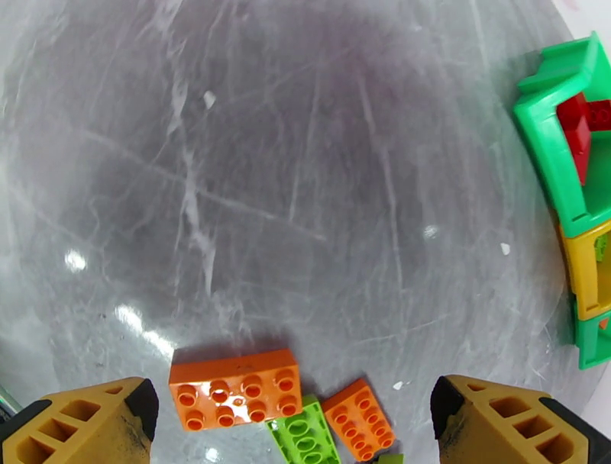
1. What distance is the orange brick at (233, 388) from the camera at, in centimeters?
13.7 centimeters or so.
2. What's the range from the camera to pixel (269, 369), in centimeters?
About 14.1 centimeters.
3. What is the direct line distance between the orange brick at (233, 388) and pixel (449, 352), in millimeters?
Approximately 152 millimeters.
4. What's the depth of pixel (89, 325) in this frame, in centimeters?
I'd estimate 13.2 centimeters.
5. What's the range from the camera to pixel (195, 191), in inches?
I'd estimate 5.5 inches.
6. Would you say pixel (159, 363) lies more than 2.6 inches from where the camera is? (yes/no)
yes
